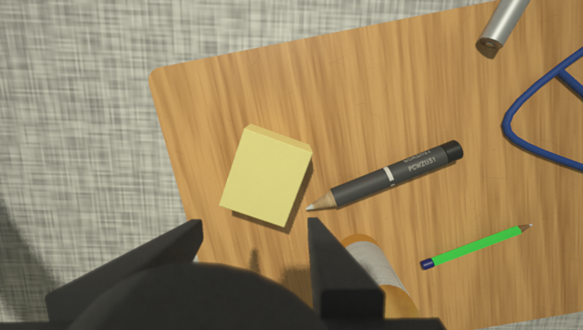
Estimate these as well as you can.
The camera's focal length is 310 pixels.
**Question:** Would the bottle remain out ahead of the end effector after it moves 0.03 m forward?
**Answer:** yes

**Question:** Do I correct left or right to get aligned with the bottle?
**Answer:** right

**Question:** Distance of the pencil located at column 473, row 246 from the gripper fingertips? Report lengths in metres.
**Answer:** 0.234

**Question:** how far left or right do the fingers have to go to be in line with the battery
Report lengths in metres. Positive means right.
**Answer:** +0.172

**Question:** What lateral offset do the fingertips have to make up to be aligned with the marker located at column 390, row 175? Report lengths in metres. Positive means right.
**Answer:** +0.097

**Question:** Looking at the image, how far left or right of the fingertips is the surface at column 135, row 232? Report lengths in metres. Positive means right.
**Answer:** -0.128

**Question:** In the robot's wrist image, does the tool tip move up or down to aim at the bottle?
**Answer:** down

